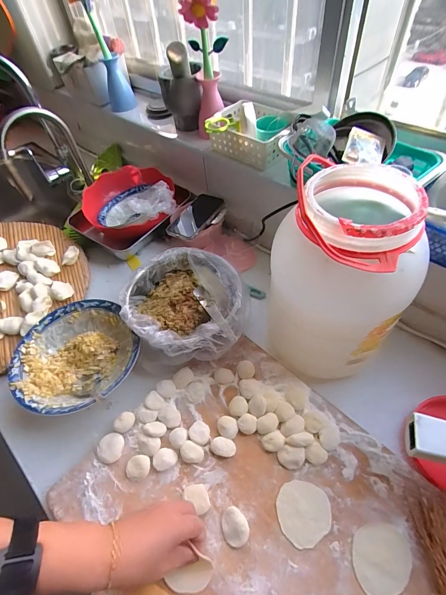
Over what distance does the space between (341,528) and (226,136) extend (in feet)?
2.172

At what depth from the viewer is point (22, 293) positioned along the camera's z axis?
0.625 meters

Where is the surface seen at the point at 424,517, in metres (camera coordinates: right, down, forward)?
(0.233, 0.253, 0.365)

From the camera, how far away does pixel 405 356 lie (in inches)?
22.26

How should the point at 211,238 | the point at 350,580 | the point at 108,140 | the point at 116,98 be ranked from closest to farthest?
the point at 350,580 < the point at 211,238 < the point at 116,98 < the point at 108,140

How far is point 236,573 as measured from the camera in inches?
14.28

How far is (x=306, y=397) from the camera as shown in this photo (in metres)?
0.479

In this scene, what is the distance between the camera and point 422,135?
0.535 m

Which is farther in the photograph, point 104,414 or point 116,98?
point 116,98

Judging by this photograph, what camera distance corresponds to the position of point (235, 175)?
0.675 meters

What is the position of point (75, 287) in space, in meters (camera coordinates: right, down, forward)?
(-0.307, -0.021, 0.660)

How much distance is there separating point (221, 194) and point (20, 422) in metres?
0.593

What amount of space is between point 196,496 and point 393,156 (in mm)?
564

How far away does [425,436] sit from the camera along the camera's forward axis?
35.8cm

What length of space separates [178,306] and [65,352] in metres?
0.218

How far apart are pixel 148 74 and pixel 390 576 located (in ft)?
3.702

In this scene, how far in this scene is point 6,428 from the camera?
1.695 ft

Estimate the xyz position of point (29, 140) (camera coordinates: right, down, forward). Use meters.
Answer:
(-0.691, -0.561, 1.129)

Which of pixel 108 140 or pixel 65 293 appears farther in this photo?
pixel 108 140

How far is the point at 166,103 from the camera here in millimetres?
760

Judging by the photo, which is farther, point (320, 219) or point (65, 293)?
point (65, 293)

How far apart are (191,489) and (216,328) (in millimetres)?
221

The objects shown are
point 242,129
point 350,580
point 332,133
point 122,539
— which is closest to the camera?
point 122,539
